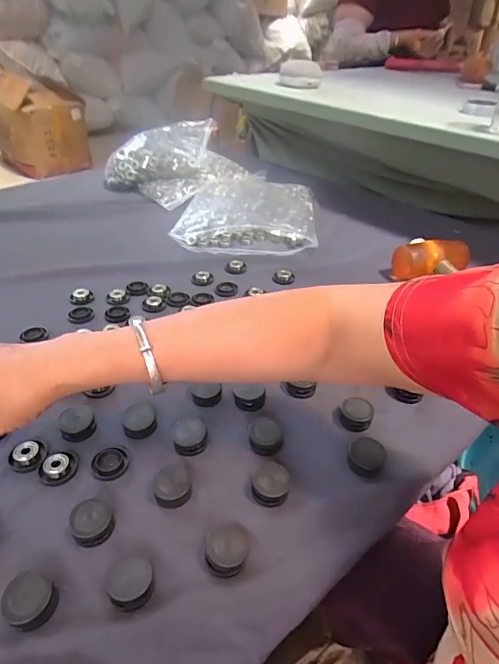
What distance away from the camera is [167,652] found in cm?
27.4

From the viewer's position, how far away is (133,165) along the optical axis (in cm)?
88.3

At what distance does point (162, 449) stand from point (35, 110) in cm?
228.9

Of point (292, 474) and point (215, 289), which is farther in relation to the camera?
point (215, 289)

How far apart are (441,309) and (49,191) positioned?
0.850m

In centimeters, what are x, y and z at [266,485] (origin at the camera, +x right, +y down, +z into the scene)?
(1.5, 13.0, 35.9)

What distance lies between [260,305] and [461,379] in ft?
0.481

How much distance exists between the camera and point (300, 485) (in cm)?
37.4

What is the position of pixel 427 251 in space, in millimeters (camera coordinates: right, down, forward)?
(264, -119, 638)

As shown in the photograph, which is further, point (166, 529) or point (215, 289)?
point (215, 289)

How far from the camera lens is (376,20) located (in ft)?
5.246

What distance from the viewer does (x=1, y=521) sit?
1.125ft

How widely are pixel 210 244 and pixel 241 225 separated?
0.062 metres

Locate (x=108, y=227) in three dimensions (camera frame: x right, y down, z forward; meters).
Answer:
(-0.272, -0.201, 0.818)

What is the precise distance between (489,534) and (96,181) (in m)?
0.934

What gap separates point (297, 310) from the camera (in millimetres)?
320

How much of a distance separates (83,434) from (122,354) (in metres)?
0.148

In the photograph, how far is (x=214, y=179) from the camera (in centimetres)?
89.5

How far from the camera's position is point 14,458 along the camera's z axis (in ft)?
1.246

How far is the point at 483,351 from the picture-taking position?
0.238 meters

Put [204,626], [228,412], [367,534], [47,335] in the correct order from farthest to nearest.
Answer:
[47,335]
[228,412]
[367,534]
[204,626]

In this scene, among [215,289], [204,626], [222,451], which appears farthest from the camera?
[215,289]

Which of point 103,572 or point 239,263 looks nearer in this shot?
point 103,572
